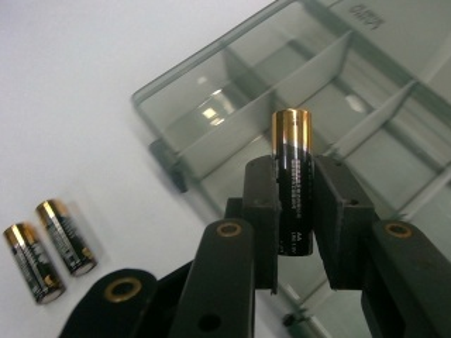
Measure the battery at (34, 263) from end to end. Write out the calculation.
True size ≈ 5.1 cm
Edges: (14, 223), (52, 299)
Apparent size = √((52 − 14)² + (299 − 223)²) = 85 px
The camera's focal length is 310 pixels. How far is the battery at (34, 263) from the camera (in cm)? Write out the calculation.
Depth = focal length × true size / apparent size = 310 × 5.1 / 85 = 18.6 cm
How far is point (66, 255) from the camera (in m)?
0.17
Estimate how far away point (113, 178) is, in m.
0.20
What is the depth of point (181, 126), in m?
0.21
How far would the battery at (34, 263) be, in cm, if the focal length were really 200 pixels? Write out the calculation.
Depth = focal length × true size / apparent size = 200 × 5.1 / 85 = 12.0 cm
